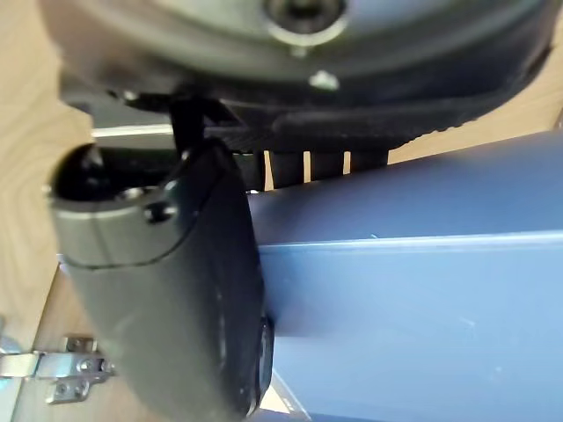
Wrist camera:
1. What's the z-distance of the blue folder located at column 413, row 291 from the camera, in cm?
6.4
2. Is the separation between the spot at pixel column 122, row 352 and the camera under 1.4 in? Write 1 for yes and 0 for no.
0
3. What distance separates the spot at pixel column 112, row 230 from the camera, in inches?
1.7
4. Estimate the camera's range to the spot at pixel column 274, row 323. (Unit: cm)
8.8
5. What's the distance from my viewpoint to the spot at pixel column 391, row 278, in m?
0.065
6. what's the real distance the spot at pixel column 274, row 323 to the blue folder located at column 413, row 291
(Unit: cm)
4.5
